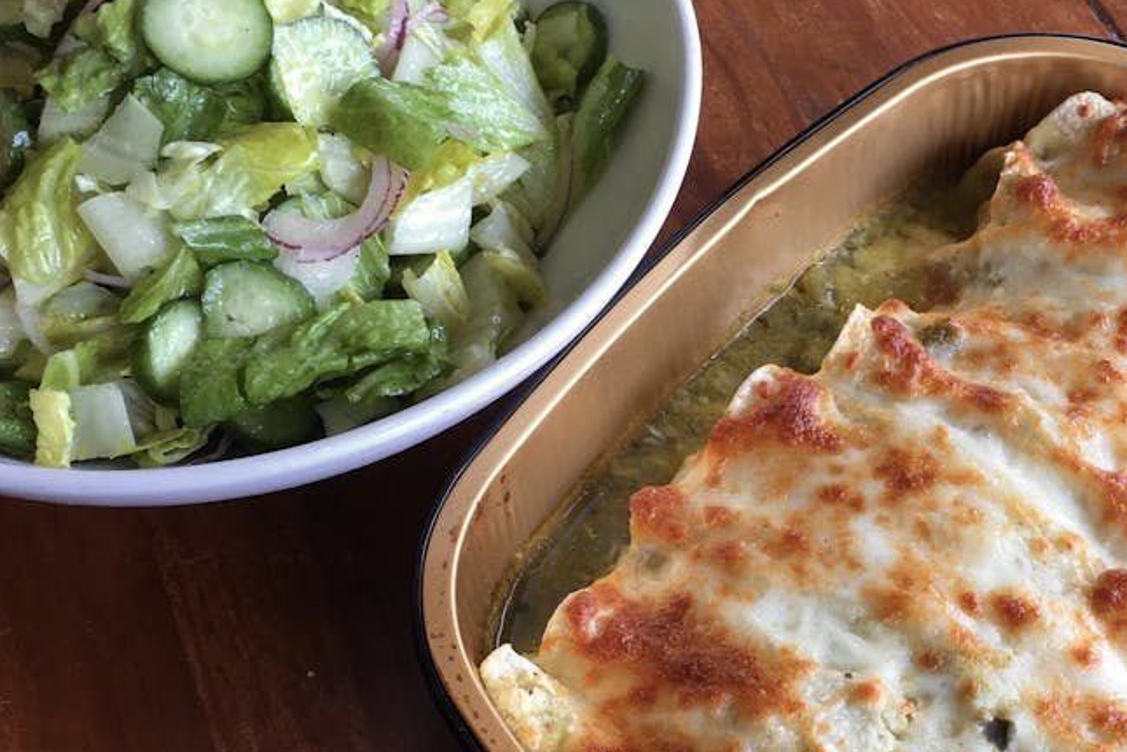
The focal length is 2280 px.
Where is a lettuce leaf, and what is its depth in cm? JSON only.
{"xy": [42, 222], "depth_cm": 66.0}
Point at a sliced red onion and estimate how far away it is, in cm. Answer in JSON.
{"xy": [339, 228], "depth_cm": 68.2}
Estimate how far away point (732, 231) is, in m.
0.705
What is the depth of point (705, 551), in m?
0.636
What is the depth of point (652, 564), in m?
0.642
